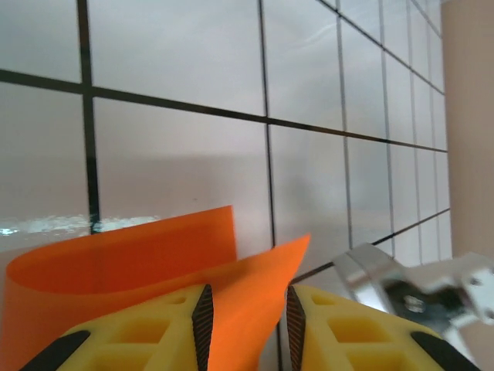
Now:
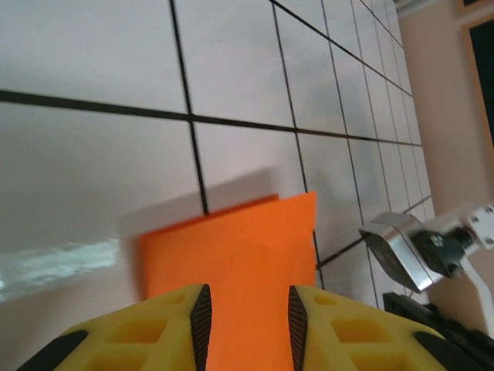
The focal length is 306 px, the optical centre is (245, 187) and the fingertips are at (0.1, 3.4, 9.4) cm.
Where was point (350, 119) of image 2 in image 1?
[354, 115]
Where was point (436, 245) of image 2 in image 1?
[410, 310]
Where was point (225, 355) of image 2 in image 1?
out of view
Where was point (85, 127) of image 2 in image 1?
out of view
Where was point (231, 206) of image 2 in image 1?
[145, 222]
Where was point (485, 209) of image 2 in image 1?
[491, 271]
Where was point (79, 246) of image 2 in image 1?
out of view
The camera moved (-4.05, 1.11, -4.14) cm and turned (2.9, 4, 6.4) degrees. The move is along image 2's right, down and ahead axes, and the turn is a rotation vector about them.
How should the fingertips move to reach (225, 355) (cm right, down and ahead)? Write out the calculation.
Match in image 1: out of view, so can't triangulate
Depth by eye ≈ 14.2 cm
Right of the camera = (x - centre x) · depth / focal length = (225 - 245) · 14.2 / 306 = -0.9 cm
Down from the camera = (y - centre y) · depth / focal length = (355 - 187) · 14.2 / 306 = 7.8 cm
From the fingertips = (right, down, depth) - fingertips = (-0.9, 7.8, 14.2) - (0.1, 3.4, 9.4) = (-1.0, 4.4, 4.8) cm
Between the fingers? no
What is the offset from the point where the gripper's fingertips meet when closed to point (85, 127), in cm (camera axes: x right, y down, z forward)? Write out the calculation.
Match in image 1: out of view, so can't triangulate
Depth by eye ≈ 10.9 cm
Right of the camera = (x - centre x) · depth / focal length = (85 - 245) · 10.9 / 306 = -5.7 cm
Down from the camera = (y - centre y) · depth / focal length = (127 - 187) · 10.9 / 306 = -2.1 cm
From the fingertips = (right, down, depth) - fingertips = (-5.7, -2.1, 10.9) - (0.1, 3.4, 9.4) = (-5.8, -5.5, 1.5) cm
Between the fingers? no
